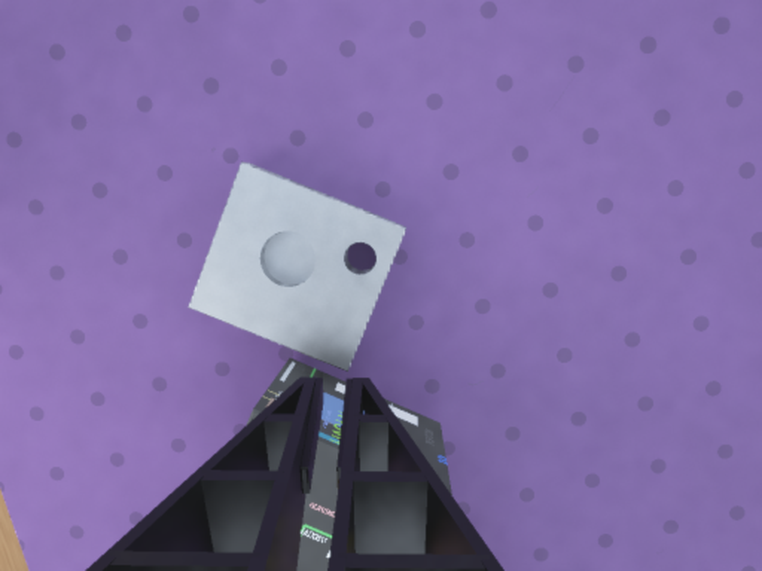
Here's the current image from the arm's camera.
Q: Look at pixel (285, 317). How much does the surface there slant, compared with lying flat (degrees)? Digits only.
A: 0
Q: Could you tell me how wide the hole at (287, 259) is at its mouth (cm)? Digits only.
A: 2.1
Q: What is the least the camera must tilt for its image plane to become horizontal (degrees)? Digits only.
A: 8
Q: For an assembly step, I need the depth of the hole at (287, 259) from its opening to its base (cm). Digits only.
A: 0.7
